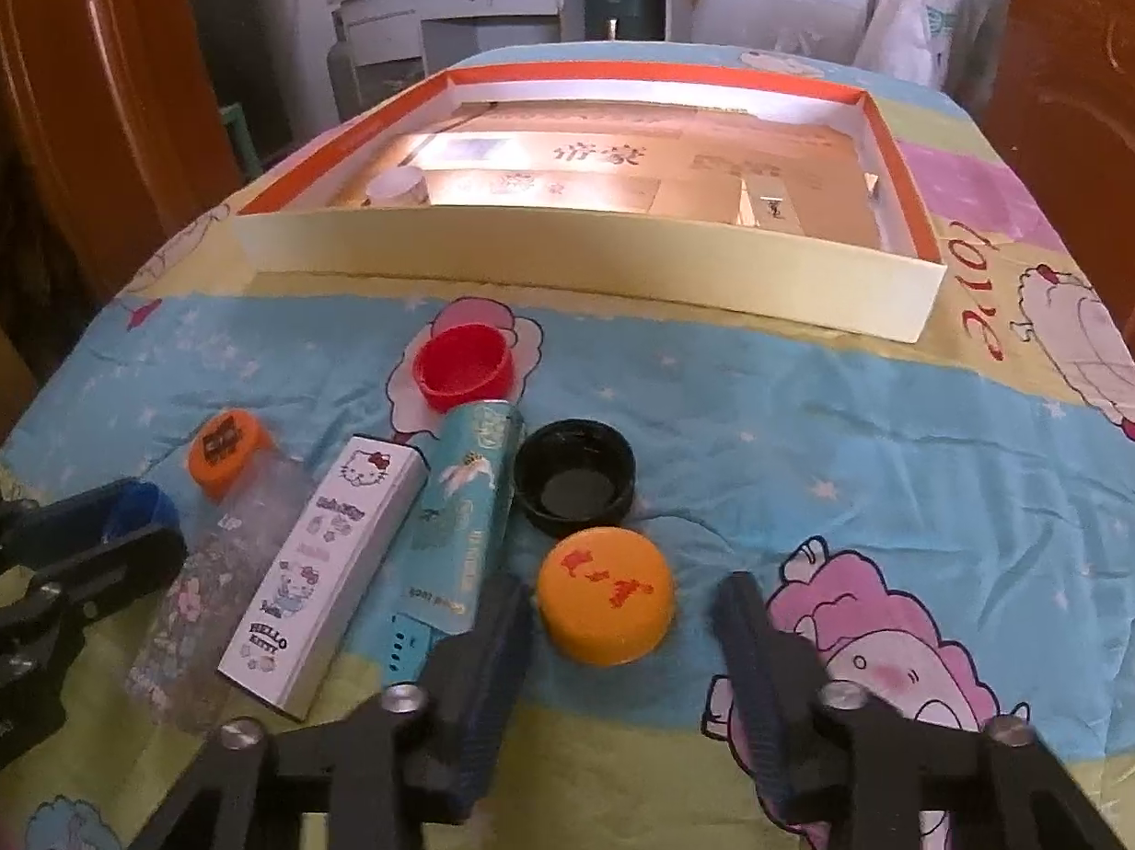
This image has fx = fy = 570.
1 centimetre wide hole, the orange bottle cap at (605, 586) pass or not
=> no
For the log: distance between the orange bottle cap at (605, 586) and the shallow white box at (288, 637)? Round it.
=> Roughly 7 centimetres in a straight line.
